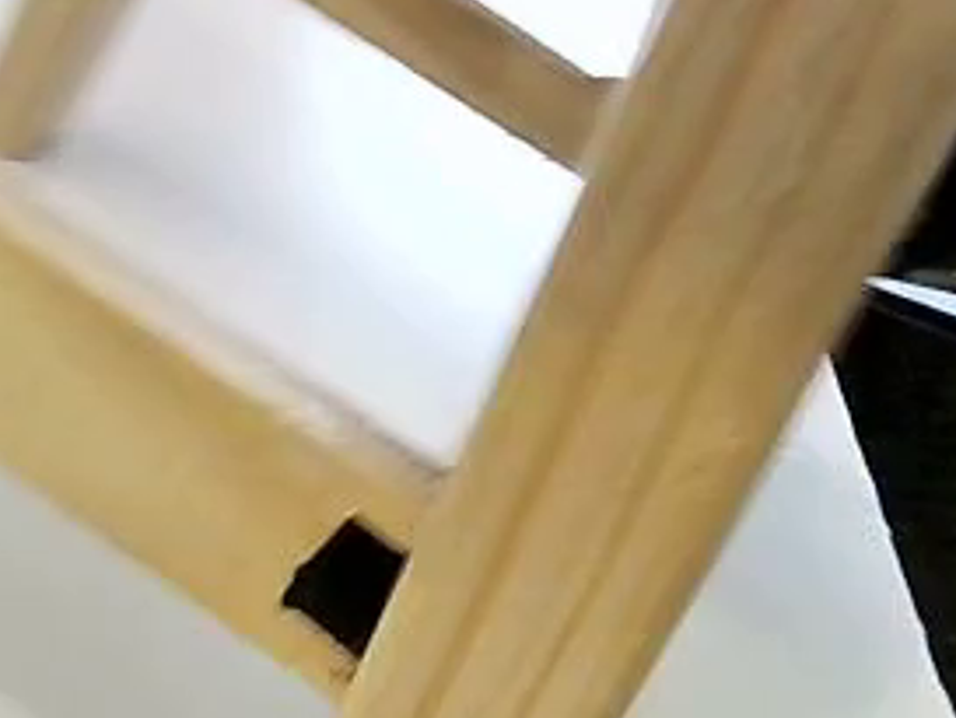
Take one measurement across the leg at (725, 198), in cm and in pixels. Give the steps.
Real span ≈ 2.2 cm
Edges: (603, 128), (864, 278)
Span in pixels = sqrt((864 - 603)^2 + (278 - 128)^2) = 301 px
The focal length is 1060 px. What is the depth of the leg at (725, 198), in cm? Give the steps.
Distance = focal length * real span / span in pixels = 1060 * 2.2 / 301 = 7.7 cm
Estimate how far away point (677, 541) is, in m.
0.088
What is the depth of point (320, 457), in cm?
10.1
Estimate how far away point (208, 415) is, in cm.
10.3
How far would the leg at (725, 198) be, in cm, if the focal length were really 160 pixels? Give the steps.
Distance = focal length * real span / span in pixels = 160 * 2.2 / 301 = 1.2 cm
